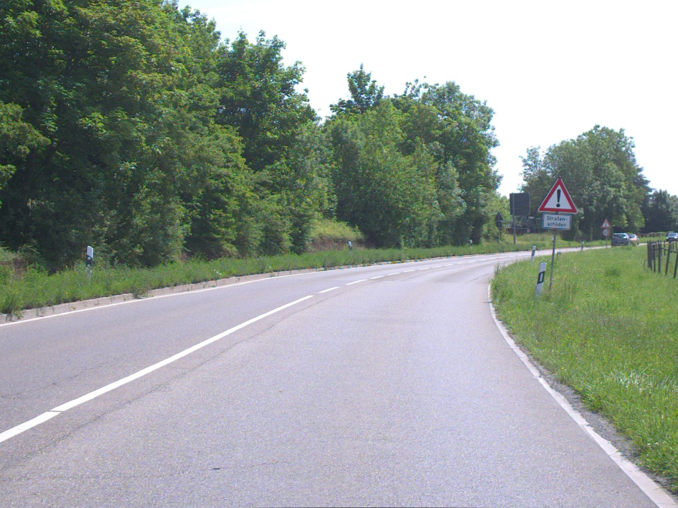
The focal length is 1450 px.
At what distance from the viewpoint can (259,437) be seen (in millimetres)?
10392

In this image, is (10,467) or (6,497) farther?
(10,467)

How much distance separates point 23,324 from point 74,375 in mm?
7378

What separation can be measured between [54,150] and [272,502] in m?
38.3

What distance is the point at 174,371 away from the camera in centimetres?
1518

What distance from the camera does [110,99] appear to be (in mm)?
43857

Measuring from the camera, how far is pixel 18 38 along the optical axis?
41975 millimetres

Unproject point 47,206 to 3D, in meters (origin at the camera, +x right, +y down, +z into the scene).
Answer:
(-8.17, -1.32, 40.84)

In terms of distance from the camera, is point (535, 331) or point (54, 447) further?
point (535, 331)

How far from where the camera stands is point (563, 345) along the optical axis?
703 inches

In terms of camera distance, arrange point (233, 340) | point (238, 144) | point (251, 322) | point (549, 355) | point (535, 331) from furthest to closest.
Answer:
point (238, 144), point (251, 322), point (535, 331), point (233, 340), point (549, 355)

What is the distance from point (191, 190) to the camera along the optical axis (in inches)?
2234

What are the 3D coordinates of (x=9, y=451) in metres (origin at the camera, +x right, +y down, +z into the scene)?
(-2.18, 1.30, 9.67)

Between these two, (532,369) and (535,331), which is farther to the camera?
(535,331)

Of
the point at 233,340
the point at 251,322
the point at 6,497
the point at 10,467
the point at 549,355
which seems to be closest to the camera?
the point at 6,497

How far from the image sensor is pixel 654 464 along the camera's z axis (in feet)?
30.8

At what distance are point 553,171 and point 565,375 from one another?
52.3ft

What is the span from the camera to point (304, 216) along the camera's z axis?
234 ft

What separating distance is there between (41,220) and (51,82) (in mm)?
3943

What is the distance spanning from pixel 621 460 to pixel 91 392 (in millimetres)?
5196

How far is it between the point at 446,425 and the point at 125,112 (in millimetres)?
32946

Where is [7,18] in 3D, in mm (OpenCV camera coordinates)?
(-9088, -6419, 39956)

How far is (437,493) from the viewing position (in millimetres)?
8377
